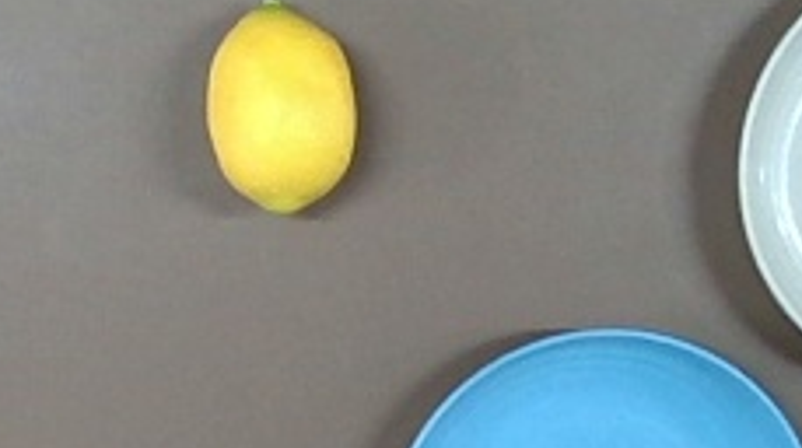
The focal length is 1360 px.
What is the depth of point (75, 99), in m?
0.624
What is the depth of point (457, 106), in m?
0.622
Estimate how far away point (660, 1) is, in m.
0.616
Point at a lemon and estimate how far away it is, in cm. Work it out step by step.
Location: (285, 106)
Edges: (281, 1), (281, 215)
Size in pixels = 215 − 1 = 214 px
Real size ≈ 9.0 cm
Distance from the camera = focal length × real size ÷ size in pixels = 1360 × 9.0 ÷ 214 = 57.2 cm
